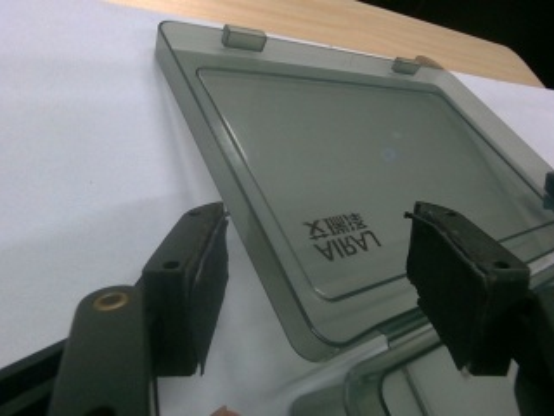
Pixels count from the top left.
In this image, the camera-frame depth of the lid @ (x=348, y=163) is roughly 168 millimeters.
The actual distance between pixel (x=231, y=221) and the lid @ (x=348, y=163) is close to 75 millimeters.
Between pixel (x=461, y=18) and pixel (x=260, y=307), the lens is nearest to pixel (x=260, y=307).
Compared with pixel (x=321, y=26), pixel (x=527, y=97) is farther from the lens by 62 millimeters.
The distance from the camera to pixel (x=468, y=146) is 236 millimeters.
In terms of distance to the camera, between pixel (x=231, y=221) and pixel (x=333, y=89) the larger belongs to pixel (x=333, y=89).
